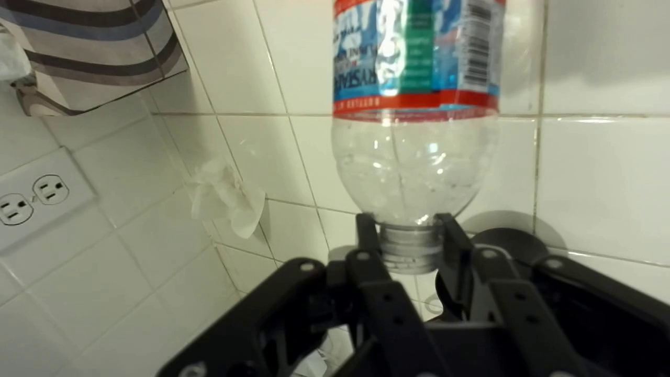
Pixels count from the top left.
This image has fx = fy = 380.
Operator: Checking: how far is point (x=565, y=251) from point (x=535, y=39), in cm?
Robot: 16.1
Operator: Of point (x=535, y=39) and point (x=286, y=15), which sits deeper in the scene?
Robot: point (x=286, y=15)
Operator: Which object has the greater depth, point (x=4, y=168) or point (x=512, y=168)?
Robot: point (x=4, y=168)
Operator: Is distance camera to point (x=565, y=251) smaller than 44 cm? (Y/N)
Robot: Y
